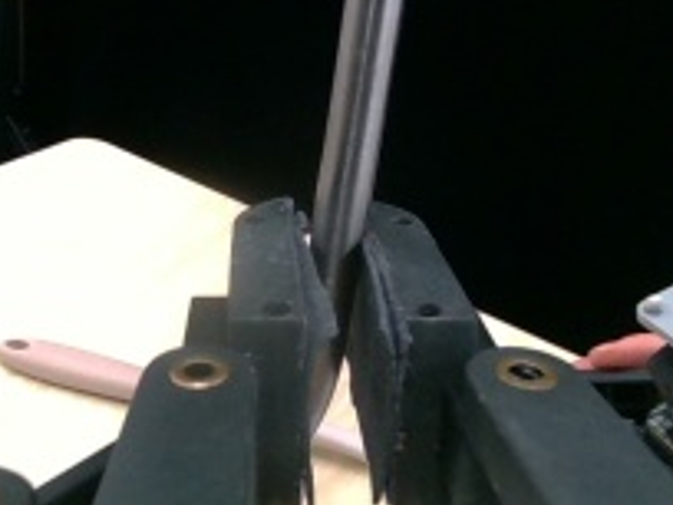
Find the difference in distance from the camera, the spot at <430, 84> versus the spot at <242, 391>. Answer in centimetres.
The spot at <430, 84> is farther by 112.8cm.
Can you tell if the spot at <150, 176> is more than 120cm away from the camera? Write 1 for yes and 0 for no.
0
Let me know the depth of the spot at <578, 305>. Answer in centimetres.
Roughly 125.8cm.
